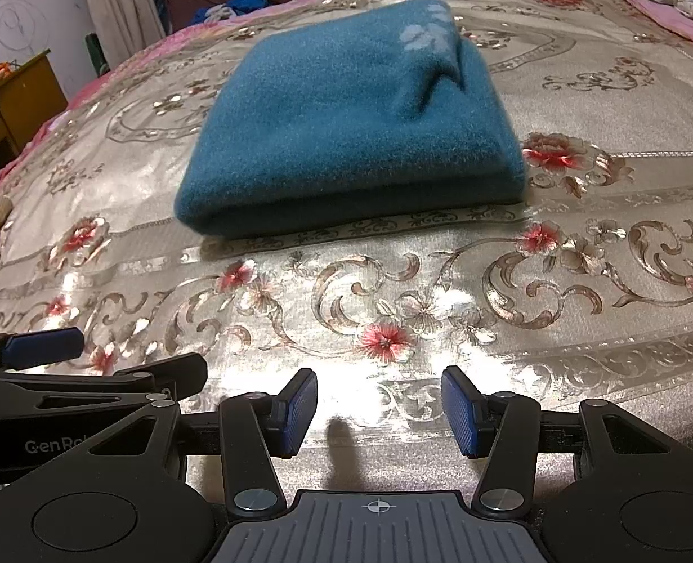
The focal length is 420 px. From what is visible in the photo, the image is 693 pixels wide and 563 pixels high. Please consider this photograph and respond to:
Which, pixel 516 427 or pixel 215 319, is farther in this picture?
pixel 215 319

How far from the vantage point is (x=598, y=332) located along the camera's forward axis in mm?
167

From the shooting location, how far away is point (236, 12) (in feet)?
5.46

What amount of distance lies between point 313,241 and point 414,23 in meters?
0.19

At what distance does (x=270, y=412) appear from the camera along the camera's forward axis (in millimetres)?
94

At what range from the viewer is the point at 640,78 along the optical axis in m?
0.32

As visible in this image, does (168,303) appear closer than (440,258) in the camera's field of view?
No

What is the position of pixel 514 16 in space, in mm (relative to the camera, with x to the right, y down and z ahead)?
(271, -444, 558)

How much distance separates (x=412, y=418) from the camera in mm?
166

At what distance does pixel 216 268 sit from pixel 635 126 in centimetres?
33.7

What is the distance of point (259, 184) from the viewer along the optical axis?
233 millimetres

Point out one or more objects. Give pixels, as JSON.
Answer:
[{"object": "wooden desk", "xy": [2, 111]}]

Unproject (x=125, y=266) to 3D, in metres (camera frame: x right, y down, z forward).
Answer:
(-0.170, -0.011, 0.291)

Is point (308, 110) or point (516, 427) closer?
point (516, 427)

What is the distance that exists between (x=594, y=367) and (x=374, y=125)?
17.2 centimetres

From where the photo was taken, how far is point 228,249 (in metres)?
0.27

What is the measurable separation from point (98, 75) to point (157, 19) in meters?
0.53

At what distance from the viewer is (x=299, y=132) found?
0.24 m
